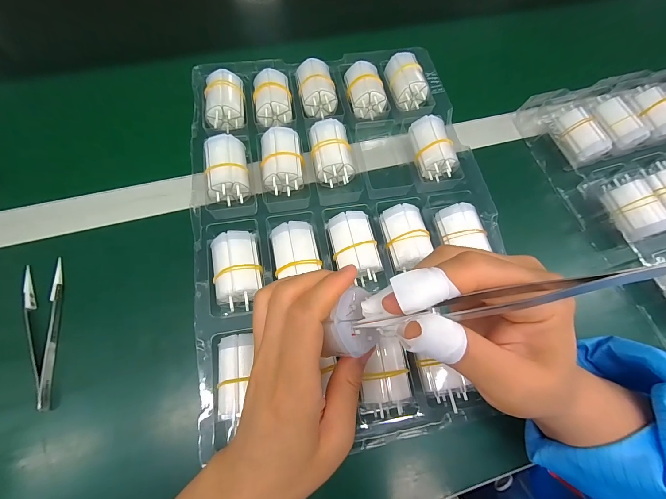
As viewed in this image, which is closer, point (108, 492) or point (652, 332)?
point (652, 332)

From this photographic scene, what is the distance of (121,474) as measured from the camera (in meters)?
0.440

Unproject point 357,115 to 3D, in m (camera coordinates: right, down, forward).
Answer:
(0.028, -0.154, 0.356)

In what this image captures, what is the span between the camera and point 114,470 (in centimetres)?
43.4

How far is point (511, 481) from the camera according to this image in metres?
0.286

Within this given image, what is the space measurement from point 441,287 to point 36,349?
311 mm

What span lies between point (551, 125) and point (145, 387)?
0.680 m

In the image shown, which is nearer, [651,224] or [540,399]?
[540,399]

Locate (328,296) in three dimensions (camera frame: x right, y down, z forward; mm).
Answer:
(-2, 25, 163)

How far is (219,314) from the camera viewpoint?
10.10 inches

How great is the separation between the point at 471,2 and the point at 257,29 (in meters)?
0.945

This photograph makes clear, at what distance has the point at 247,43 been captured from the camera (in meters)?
1.377

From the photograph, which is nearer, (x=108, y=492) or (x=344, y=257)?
(x=344, y=257)

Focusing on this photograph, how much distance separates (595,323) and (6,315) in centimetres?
58.9

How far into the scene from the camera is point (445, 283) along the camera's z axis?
0.136 metres

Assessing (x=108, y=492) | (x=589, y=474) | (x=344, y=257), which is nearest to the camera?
(x=589, y=474)

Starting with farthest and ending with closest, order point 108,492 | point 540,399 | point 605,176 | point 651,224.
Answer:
point 108,492, point 605,176, point 651,224, point 540,399

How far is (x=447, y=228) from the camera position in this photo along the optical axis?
0.951 ft

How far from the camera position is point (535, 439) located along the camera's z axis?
0.217 m

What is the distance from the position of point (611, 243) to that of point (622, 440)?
22.6cm

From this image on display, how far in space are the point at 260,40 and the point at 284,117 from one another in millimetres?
1330

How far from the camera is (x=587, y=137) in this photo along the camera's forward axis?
0.335 metres

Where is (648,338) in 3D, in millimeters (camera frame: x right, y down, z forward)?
(297, 84, 293)
